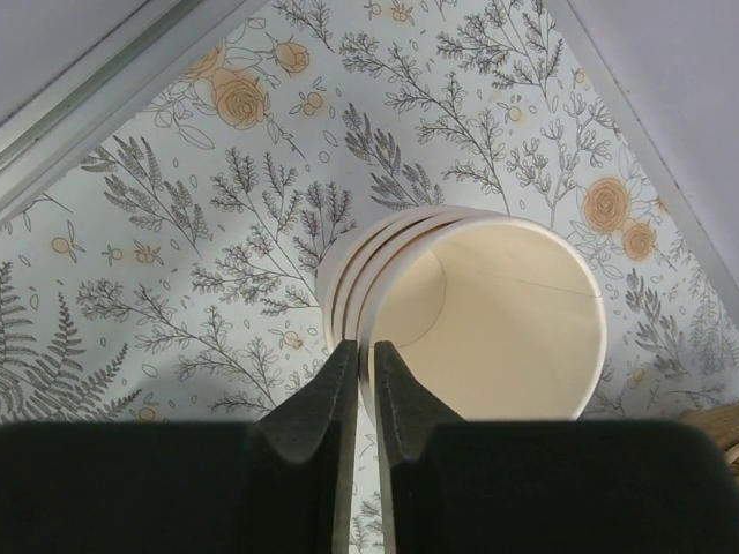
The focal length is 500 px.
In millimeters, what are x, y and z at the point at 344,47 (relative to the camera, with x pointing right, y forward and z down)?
(-14, 287, -132)

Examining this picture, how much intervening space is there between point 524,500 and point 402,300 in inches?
7.76

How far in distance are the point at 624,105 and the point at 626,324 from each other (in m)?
0.16

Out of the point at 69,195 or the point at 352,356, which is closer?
the point at 352,356

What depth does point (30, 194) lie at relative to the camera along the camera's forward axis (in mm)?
258

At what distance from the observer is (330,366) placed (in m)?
0.12

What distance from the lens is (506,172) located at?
0.33 metres

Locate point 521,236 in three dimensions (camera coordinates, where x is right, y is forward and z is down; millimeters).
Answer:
(51, 165, -14)

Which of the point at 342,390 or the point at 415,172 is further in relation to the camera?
the point at 415,172

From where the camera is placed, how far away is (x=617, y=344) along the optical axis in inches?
14.61

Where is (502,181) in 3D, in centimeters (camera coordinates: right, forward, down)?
(8.8, 32.6, -6.3)

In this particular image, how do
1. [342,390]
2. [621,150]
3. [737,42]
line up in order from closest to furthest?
[342,390] < [737,42] < [621,150]

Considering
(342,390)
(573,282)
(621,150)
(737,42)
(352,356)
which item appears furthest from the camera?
(621,150)

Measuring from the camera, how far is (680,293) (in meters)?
0.38

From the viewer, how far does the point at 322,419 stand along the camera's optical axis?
0.09 m

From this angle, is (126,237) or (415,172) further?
(415,172)

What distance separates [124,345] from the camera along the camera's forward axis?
280 millimetres

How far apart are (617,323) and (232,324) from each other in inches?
10.90

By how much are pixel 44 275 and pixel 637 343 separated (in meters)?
0.40

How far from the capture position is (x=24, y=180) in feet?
0.84

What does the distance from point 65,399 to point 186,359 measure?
0.07 meters

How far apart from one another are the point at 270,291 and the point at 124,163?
0.10 metres

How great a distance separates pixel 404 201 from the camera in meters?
0.31
